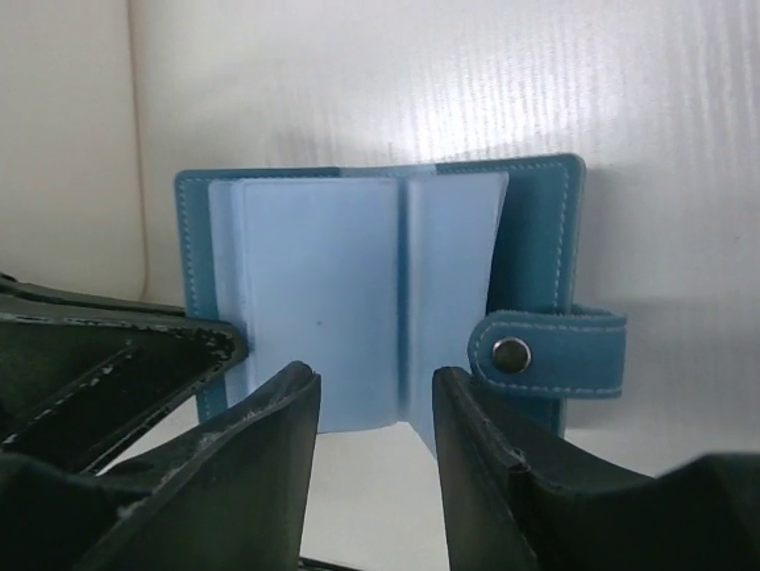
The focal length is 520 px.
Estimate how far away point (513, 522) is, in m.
0.064
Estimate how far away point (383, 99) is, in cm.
19.6
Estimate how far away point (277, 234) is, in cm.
15.9
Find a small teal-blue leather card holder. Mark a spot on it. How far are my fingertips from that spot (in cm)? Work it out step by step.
Where the fingertips would meet: pixel (375, 380), depth: about 14.9 cm
Small teal-blue leather card holder: pixel (383, 276), depth: about 16.1 cm
Ahead = object depth - fingertip depth = 16.1 - 14.9 = 1.2 cm
Right of the fingertips: about 0.2 cm
Down from the fingertips: about -3.1 cm
Straight-line distance = sqrt(ahead^2 + right^2 + down^2) = sqrt(1.2^2 + 0.2^2 + (-3.1)^2) = 3.3 cm
